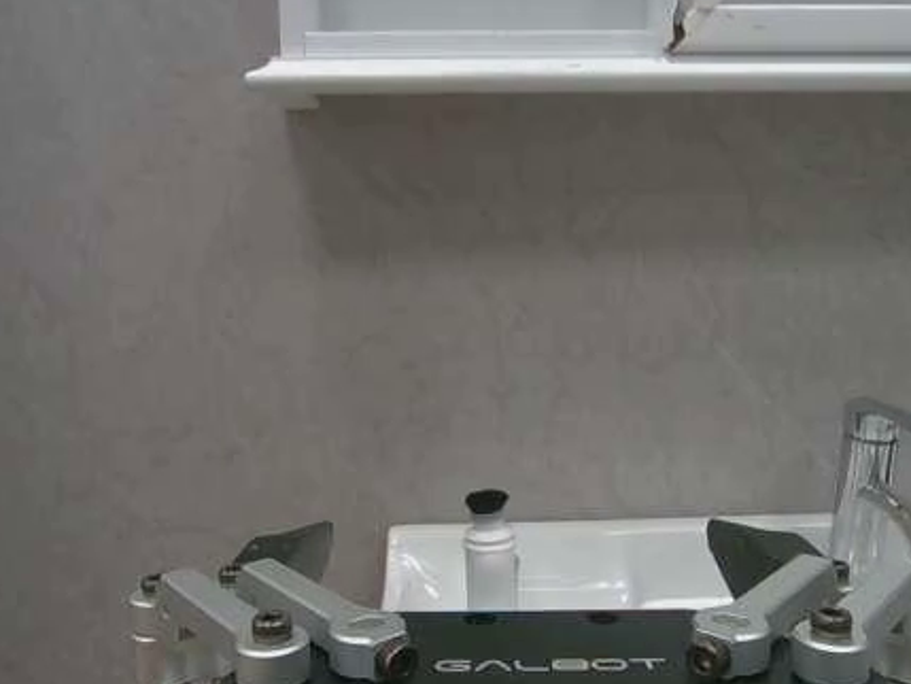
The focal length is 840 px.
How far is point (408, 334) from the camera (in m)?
0.730
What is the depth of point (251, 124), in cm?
69.5
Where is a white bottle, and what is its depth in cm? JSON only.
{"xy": [489, 561], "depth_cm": 59.1}
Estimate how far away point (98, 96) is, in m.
0.688
